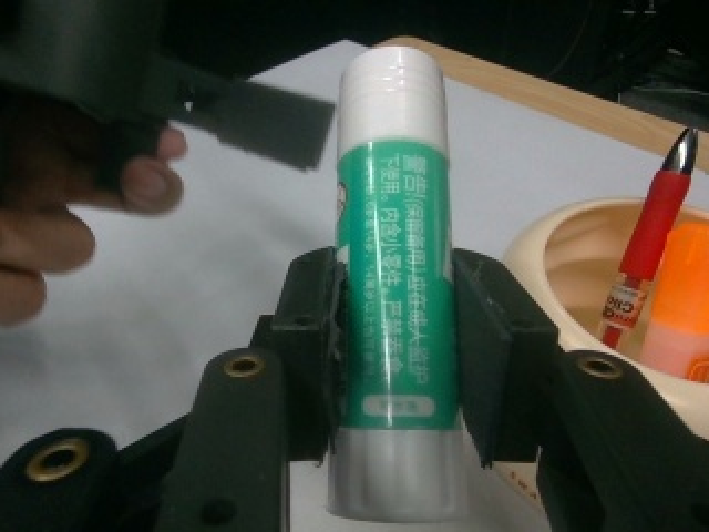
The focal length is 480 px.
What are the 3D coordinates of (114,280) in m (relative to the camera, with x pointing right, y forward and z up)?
(-0.154, 0.305, -0.009)

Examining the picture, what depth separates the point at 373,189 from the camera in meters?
0.086

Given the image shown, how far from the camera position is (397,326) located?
78 mm

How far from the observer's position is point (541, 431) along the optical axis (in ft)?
0.232

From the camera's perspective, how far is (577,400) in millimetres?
61

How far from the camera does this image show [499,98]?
447 millimetres

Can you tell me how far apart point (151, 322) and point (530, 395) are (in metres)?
0.255

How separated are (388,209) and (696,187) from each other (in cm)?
34.9

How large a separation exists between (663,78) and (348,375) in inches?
83.97

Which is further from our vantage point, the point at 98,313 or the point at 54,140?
the point at 98,313

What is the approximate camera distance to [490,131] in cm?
40.7

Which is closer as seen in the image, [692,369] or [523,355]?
[523,355]

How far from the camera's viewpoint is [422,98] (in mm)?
94

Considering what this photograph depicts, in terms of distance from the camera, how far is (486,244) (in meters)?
0.311

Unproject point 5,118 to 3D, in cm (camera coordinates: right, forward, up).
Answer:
(-11.4, 15.3, 4.8)

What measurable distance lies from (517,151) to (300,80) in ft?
0.777

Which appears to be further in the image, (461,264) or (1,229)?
(1,229)
